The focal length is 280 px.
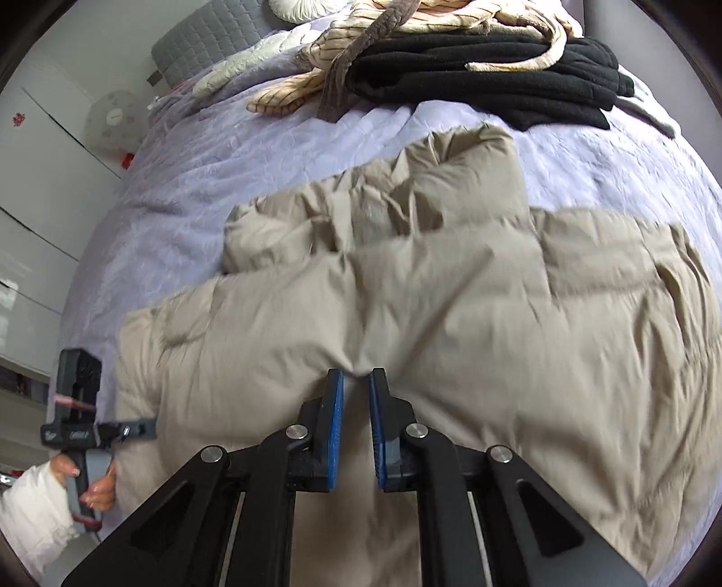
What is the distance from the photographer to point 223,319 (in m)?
0.151

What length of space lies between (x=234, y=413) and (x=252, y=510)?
0.292 feet

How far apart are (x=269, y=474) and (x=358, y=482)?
0.190 ft

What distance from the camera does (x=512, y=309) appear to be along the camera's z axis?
0.371 feet

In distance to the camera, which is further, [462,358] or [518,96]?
[518,96]

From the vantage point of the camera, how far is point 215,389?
134 mm

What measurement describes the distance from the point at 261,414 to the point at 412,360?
76 millimetres

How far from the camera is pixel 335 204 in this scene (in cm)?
20.0

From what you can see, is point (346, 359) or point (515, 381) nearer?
point (515, 381)

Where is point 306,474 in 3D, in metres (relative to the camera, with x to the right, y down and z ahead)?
(-0.014, 0.046, 0.066)

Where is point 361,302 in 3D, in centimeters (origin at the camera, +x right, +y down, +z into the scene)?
(0.3, -0.2, 14.0)

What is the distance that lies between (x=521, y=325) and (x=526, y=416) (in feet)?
0.132

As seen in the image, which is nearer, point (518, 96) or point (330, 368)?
point (330, 368)

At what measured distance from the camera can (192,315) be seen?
0.530 feet

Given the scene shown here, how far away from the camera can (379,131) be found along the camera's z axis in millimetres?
314

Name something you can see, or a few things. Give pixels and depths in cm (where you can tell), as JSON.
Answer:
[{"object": "lavender bed", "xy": [203, 162]}, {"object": "grey headboard", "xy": [206, 49]}, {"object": "beige quilted puffer jacket", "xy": [451, 294], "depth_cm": 12.4}]

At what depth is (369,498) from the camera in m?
0.097

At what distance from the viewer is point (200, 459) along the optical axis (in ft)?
0.201
